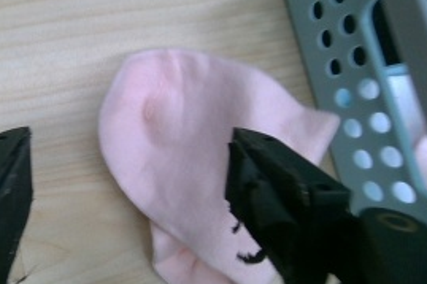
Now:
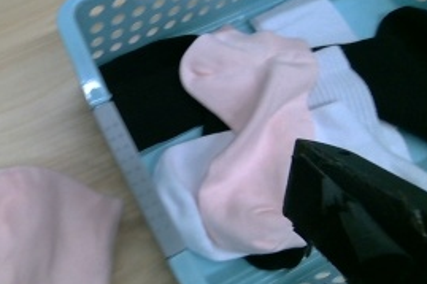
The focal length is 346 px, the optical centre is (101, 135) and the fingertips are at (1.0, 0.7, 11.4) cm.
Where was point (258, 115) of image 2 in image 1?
out of view
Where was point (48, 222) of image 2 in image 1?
[215, 128]
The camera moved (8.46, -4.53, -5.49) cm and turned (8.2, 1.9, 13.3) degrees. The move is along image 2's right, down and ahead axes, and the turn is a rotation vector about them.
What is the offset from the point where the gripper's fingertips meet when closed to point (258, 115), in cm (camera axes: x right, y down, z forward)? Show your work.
Match in image 1: out of view, so can't triangulate
Estimated depth ≈ 22.4 cm
Right of the camera = (x − centre x) × depth / focal length = (258 − 101) × 22.4 / 346 = 10.2 cm
Down from the camera = (y − centre y) × depth / focal length = (115 − 135) × 22.4 / 346 = -1.3 cm
Offset = (right, down, depth) − fingertips = (10.2, -1.3, 22.4) − (1.0, 0.7, 11.4) = (9.2, -2.0, 11.0) cm
Would the fingertips close on that exact spot? no
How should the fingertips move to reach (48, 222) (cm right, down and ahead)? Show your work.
Match in image 1: (215, 128)
Lens distortion: small
Corrected for the turn = (215, 128) rotated by (-8.2, -1.9, -13.3) degrees = (204, 152)
Parallax in x = 204 − 48 = 156 px
Pixels from centre = 204 − 101 = 103 px
Depth = (focal length × move right − pixels from centre × move ahead) / parallax = (346 × 8.46 − 103 × (-5.49)) / 156 = (2927.16 − (-565.47)) / 156 = 3492.63 / 156 = 22.4 cm
Right of the camera = (x − centre x) × depth / focal length = (48 − 101) × 22.4 / 346 = -3.4 cm
Down from the camera = (y − centre y) × depth / focal length = (222 − 135) × 22.4 / 346 = 5.6 cm
Offset = (right, down, depth) − fingertips = (-3.4, 5.6, 22.4) − (1.0, 0.7, 11.4) = (-4.4, 4.9, 11.0) cm
Would the fingertips close on that exact spot? no
